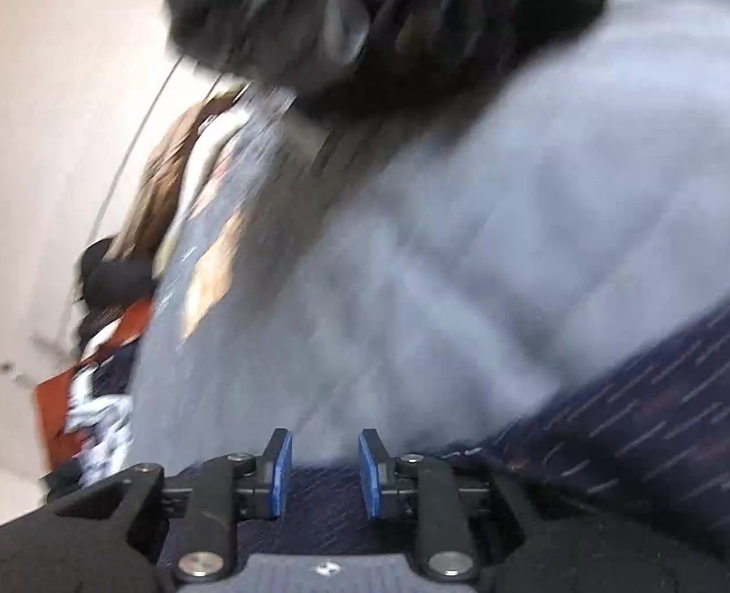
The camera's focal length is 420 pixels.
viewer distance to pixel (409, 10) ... 156 millimeters
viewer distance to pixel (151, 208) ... 1109 millimeters
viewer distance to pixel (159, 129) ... 1286 millimeters
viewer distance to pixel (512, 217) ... 129 millimeters
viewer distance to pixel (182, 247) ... 960 millimeters
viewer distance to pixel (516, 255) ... 122 millimeters
